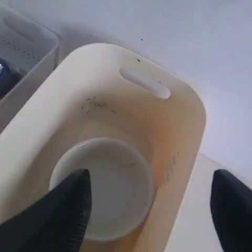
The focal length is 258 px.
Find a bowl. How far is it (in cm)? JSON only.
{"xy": [109, 178], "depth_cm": 37.1}
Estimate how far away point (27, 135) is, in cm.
28.2
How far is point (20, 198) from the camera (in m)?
0.320
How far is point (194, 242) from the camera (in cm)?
37.7
